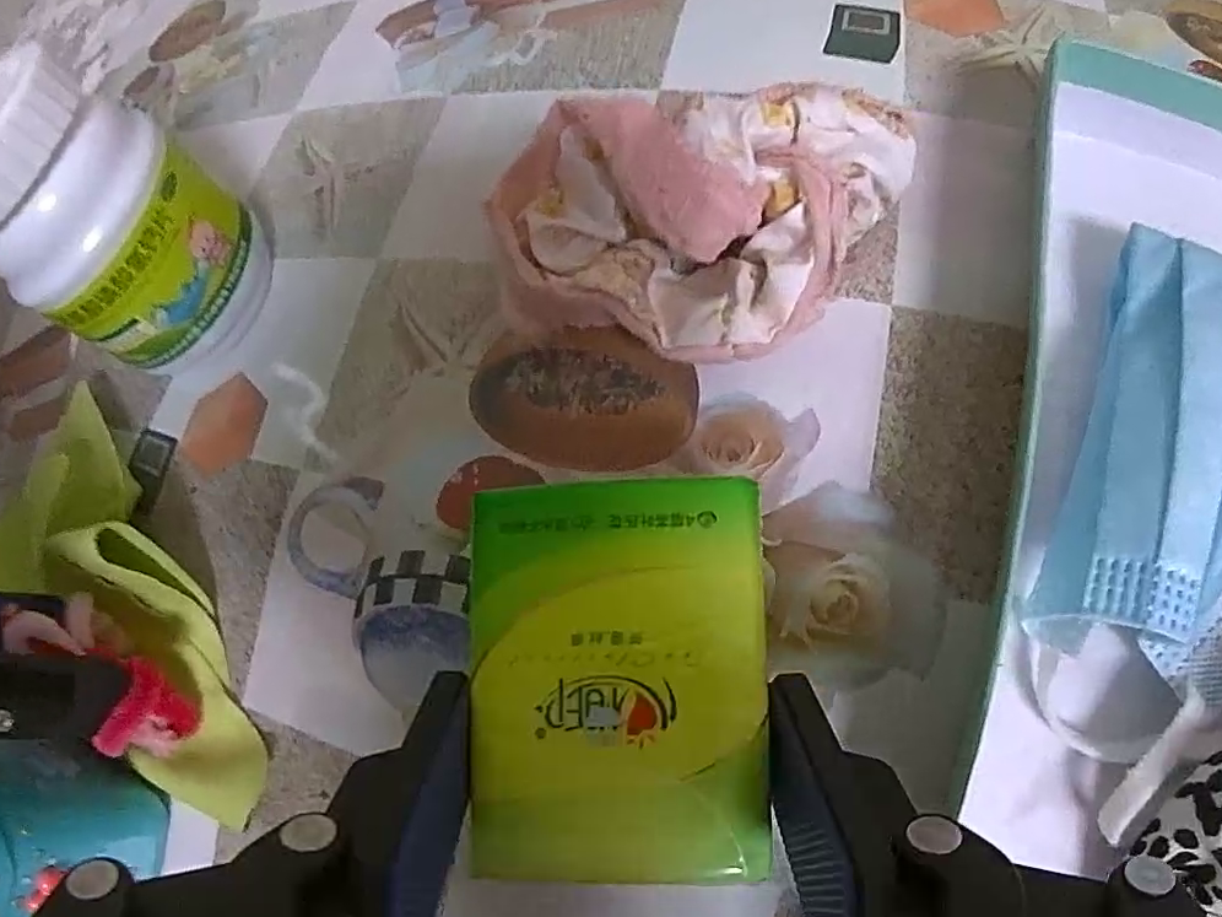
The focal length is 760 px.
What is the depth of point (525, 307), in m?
0.158
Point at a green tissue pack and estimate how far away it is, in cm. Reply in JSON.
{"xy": [617, 672], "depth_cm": 10.7}
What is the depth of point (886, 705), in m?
0.131
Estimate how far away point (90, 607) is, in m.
0.152
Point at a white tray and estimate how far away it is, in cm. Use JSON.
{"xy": [1077, 155], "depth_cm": 14.5}
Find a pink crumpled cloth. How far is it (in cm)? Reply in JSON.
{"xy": [697, 216], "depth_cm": 13.4}
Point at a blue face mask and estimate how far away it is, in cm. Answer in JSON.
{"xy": [1212, 413], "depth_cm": 10.3}
